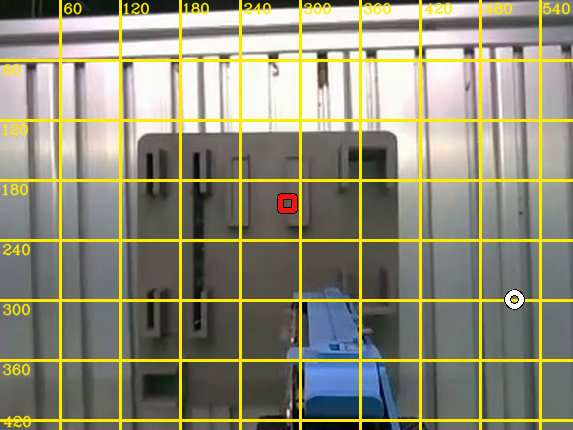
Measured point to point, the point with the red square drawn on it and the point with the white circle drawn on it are 0.200 meters apart.
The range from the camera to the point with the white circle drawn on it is 0.470 meters.
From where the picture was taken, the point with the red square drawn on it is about 0.459 meters away.
